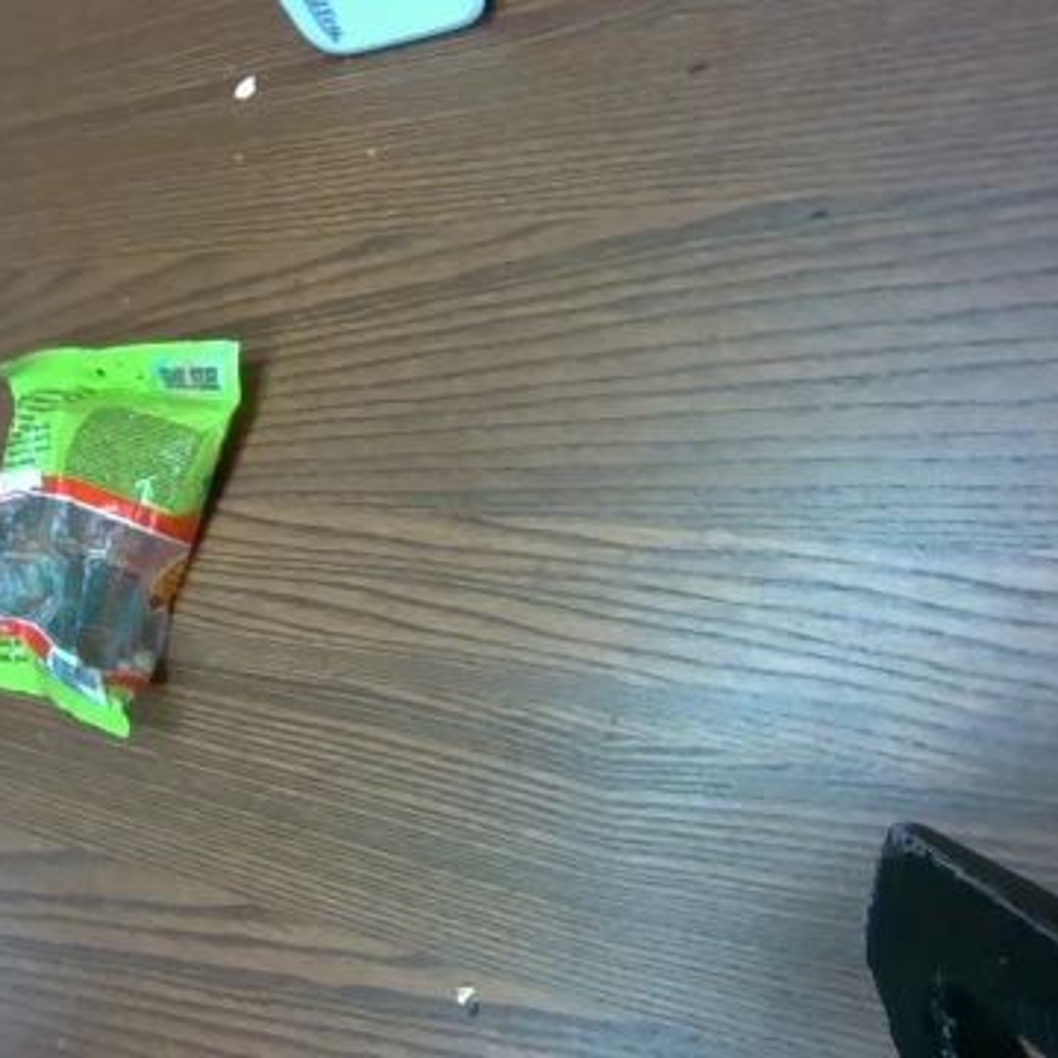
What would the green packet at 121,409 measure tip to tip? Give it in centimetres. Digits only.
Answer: 16.5
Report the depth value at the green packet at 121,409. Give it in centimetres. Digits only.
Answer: 42.5
